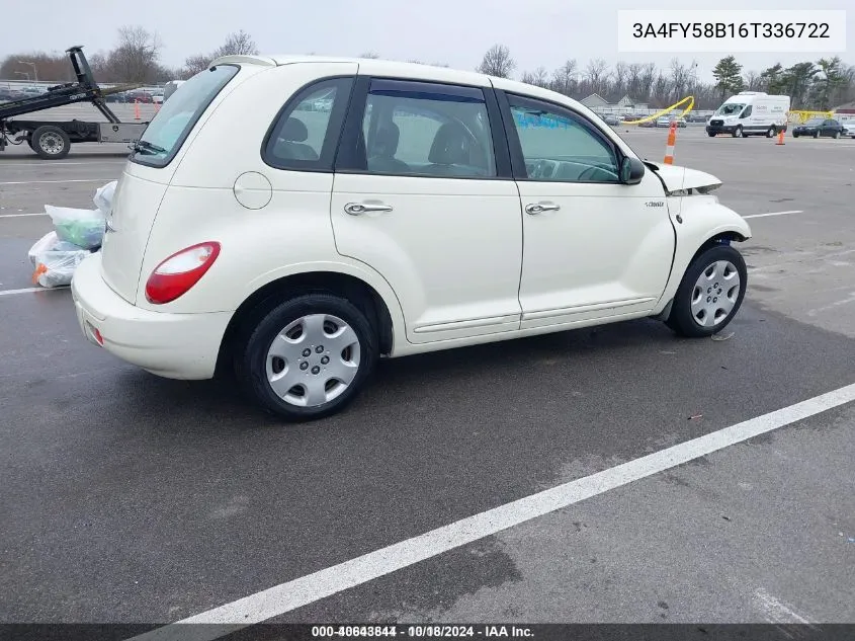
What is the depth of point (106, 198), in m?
6.184
